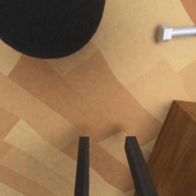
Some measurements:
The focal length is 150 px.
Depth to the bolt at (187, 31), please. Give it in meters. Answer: 0.074
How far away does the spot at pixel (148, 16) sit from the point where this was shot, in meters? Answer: 0.076
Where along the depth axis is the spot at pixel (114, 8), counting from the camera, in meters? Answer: 0.074
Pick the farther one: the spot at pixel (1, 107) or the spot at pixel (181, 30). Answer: spot at pixel (1, 107)
